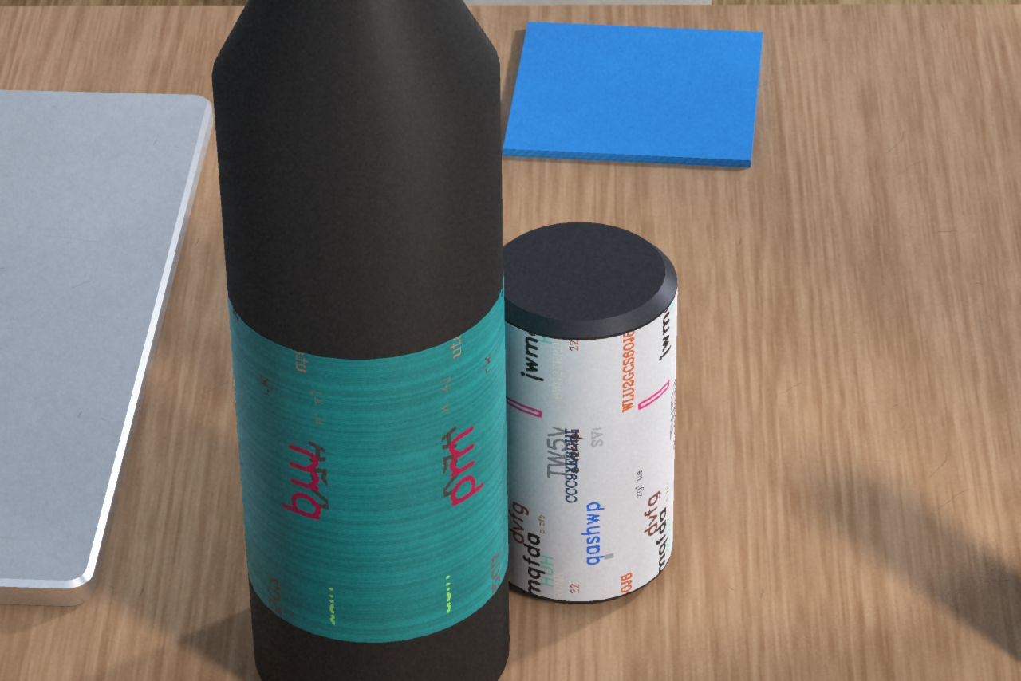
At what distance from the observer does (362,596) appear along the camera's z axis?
113.1cm

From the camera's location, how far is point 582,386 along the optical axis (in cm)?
115.7

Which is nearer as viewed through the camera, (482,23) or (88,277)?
(88,277)

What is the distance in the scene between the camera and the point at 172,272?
1375 millimetres

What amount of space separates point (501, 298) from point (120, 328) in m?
0.27

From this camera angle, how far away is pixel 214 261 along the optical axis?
4.564ft

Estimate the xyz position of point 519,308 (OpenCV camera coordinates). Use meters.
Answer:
(0.003, -0.011, 1.153)

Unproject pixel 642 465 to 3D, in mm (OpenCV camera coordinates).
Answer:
(45, 42, 1187)

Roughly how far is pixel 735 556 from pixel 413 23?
0.29 m

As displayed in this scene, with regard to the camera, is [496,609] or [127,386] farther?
[127,386]

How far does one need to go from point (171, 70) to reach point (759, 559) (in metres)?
0.41

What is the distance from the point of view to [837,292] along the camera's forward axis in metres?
1.37

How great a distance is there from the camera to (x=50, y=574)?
121.7 centimetres

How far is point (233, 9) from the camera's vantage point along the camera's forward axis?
1550 mm

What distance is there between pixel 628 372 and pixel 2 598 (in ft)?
0.78

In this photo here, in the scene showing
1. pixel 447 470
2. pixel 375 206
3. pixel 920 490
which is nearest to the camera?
pixel 375 206

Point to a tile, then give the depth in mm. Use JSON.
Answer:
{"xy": [636, 95], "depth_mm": 1481}

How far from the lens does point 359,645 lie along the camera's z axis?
3.752 feet
